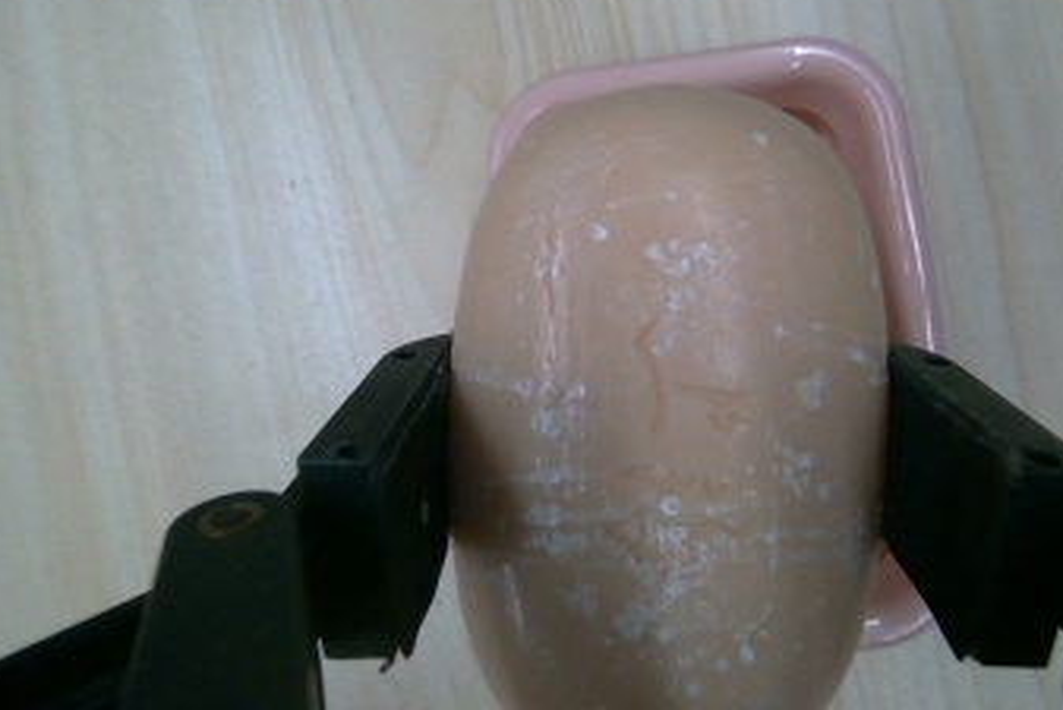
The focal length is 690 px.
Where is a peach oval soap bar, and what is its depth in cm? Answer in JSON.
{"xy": [670, 405], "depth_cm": 6.9}
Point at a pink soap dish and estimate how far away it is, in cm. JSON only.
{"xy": [812, 77], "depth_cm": 13.7}
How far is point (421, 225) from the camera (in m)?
0.17
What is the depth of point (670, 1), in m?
0.17
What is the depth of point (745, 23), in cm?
16.9
